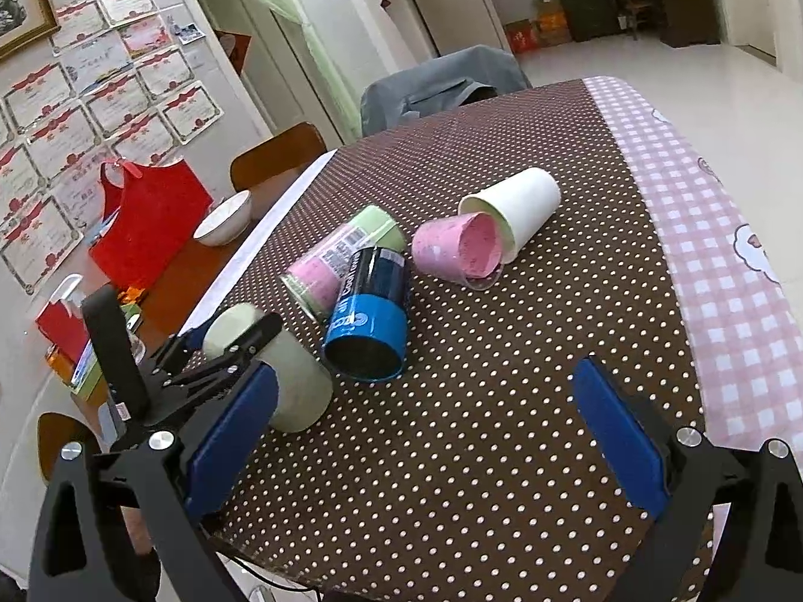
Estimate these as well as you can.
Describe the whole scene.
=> Several cups and cylindrical containers lie on a table covered with a brown polka-dot cloth with a pink checked border. A blue-padded gripper frames the view from below, and another black gripper reaches in at the left by a pale cylinder. Behind the table are chairs, a wall covered with certificates and a pale floor.
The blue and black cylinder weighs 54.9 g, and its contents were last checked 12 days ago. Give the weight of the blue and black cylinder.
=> The blue and black cylinder weighs 54.9 g.
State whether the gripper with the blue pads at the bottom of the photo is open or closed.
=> The gripper is open, with a wide gap between its blue pads.
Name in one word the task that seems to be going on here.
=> Grasping
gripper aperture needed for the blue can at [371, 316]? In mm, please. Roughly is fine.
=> 61mm
